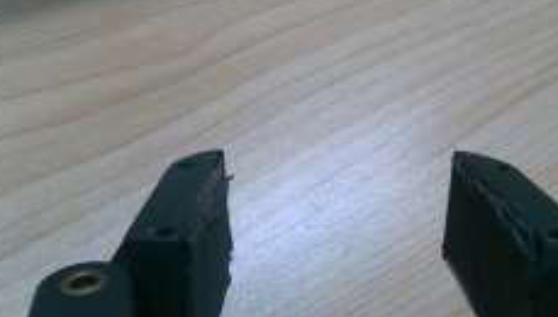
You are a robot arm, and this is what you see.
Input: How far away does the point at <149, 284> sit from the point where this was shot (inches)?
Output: 3.0 in
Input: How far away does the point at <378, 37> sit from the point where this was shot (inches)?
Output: 7.6 in
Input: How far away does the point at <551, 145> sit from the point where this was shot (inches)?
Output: 7.1 in
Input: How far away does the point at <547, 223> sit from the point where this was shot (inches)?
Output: 3.1 in
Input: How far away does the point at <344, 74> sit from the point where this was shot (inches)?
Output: 7.1 in
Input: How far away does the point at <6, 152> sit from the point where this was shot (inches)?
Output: 5.5 in
